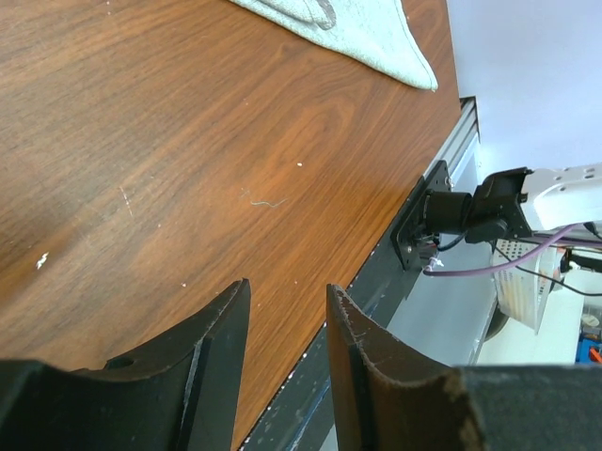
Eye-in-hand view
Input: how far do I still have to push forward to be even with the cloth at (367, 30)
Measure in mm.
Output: About 350 millimeters.
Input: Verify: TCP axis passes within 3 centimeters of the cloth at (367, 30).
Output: No.
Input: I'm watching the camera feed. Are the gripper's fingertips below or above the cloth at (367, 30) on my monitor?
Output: Below.
